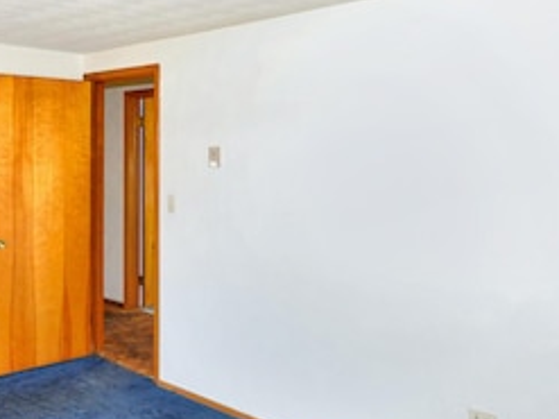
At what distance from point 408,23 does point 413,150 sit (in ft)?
1.92

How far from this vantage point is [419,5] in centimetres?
309

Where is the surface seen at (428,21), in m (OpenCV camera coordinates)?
(0.65, -0.85, 3.07)

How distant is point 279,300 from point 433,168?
1170 millimetres

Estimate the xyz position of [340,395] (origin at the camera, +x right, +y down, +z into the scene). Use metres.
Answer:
(0.29, 0.95, 3.45)

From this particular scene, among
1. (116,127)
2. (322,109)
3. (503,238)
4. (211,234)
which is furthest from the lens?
(116,127)

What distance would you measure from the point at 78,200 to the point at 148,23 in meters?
1.66

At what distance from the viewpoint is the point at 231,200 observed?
396 cm

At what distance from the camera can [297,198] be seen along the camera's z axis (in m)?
3.61

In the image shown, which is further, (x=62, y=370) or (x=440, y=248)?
(x=62, y=370)

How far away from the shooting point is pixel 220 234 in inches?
159

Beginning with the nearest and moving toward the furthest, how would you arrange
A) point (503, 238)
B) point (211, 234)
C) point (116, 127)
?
point (503, 238) → point (211, 234) → point (116, 127)

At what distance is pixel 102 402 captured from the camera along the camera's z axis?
4064mm

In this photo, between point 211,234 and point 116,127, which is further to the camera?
point 116,127

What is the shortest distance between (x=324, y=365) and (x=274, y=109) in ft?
4.60

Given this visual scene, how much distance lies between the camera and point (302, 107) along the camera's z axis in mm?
3559

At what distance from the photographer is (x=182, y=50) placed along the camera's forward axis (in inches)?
165

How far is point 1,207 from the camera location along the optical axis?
4353 millimetres

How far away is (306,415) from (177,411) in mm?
871

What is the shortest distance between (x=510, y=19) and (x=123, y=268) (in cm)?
468

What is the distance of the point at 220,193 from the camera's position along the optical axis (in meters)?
4.03

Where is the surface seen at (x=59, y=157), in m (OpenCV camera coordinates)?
(-1.62, -0.38, 4.68)
